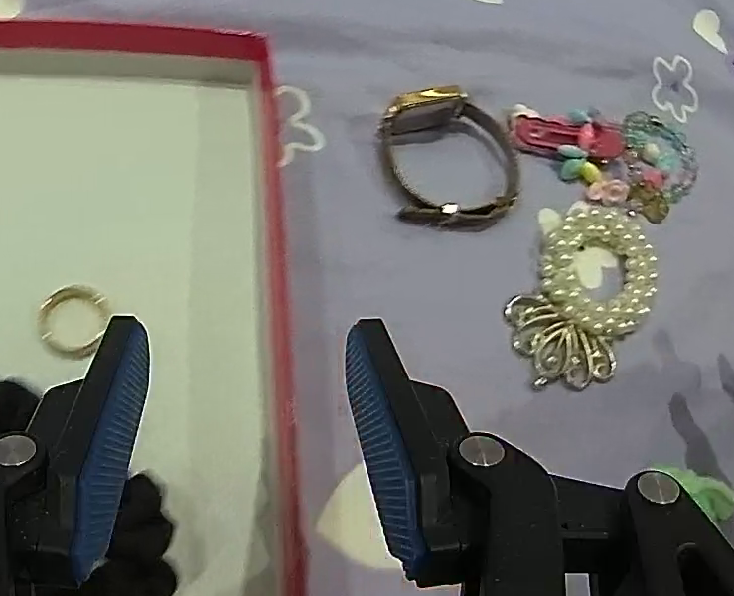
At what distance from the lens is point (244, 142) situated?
233 millimetres

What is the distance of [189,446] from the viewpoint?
0.593ft

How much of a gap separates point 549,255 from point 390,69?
0.11 m

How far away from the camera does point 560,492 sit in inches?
3.30

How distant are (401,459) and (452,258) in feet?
0.52

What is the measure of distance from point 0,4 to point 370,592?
0.28 meters

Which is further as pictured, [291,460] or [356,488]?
[356,488]

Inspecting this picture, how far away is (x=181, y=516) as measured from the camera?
0.561 ft

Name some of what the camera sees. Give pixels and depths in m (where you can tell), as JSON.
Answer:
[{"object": "red-rimmed tray", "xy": [274, 222], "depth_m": 0.194}, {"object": "gold ring", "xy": [70, 318]}]

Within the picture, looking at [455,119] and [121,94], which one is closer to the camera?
[121,94]

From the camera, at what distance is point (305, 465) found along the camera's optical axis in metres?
0.19

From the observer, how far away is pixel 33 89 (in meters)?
0.21

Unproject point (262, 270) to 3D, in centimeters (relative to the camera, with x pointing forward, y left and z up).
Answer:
(21.0, 3.6, 0.9)

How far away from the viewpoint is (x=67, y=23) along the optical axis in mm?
201

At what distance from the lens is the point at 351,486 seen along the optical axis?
189mm

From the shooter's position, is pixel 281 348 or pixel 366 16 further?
pixel 366 16

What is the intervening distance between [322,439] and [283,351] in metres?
0.04

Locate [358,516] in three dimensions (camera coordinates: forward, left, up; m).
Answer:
(0.185, 0.000, -0.069)
